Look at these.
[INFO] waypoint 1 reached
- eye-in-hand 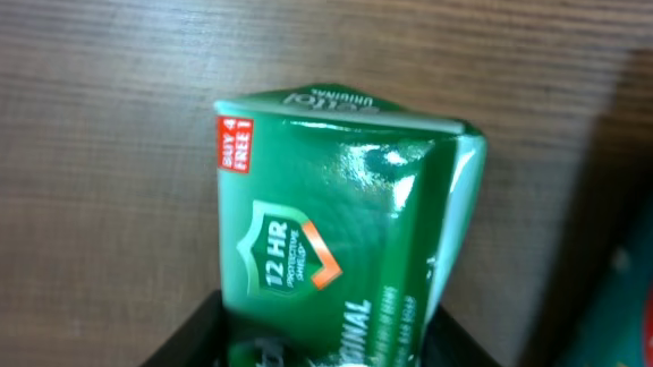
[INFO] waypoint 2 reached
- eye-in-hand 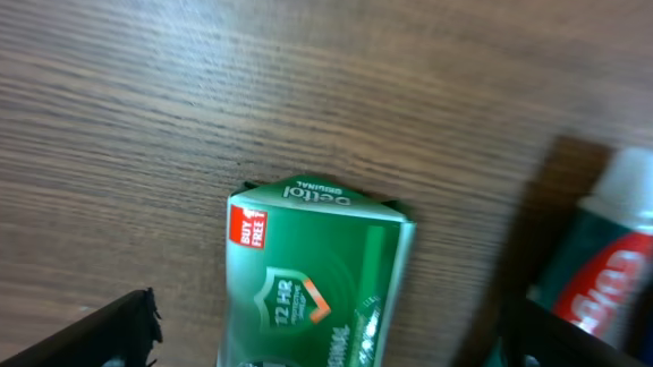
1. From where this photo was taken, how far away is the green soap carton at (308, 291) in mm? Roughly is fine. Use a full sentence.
From where the picture was taken, the green soap carton at (308, 291) is about 110 mm away.
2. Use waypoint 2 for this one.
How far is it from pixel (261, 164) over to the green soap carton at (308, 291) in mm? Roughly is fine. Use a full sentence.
distance from pixel (261, 164) to the green soap carton at (308, 291) is roughly 49 mm
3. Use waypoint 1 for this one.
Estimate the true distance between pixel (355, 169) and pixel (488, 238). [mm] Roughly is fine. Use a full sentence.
The distance of pixel (355, 169) from pixel (488, 238) is about 68 mm.
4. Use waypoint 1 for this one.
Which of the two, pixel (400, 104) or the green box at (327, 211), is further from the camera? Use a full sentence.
Between pixel (400, 104) and the green box at (327, 211), the greater distance from the camera belongs to pixel (400, 104).
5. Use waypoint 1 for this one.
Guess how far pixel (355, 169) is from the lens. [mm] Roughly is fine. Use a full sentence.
The z-distance from the camera to pixel (355, 169) is 64 mm.
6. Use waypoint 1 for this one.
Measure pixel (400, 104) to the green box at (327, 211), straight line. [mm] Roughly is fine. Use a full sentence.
The vector from pixel (400, 104) to the green box at (327, 211) has a length of 51 mm.
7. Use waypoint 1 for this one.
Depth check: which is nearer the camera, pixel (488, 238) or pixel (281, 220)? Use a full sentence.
Of pixel (281, 220) and pixel (488, 238), the one nearer the lens is pixel (281, 220).
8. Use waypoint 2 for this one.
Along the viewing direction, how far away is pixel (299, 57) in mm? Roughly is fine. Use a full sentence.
Pixel (299, 57) appears at a camera distance of 125 mm.
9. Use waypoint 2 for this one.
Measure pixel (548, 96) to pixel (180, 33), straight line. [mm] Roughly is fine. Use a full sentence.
From pixel (548, 96) to pixel (180, 33) it is 127 mm.
